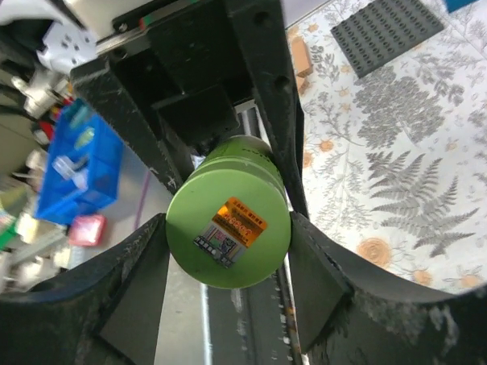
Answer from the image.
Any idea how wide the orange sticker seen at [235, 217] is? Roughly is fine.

About 18mm.

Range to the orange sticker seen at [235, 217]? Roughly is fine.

About 132mm.

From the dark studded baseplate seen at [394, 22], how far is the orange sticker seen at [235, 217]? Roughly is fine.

About 532mm.

